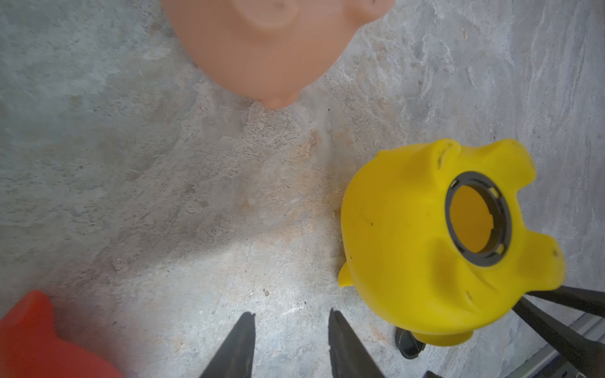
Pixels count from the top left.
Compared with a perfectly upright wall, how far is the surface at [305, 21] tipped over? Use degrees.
38 deg
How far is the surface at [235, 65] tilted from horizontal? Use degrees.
83 deg
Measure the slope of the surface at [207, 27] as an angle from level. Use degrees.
80 deg
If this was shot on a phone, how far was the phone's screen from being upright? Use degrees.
68 deg
